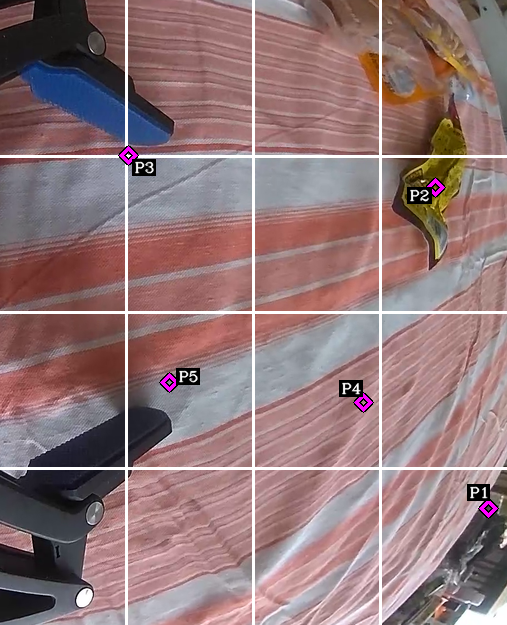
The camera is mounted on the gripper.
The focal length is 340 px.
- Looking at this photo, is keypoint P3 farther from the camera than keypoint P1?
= no
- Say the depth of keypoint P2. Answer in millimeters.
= 190
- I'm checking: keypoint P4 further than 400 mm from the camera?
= no
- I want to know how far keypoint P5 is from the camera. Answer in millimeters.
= 118
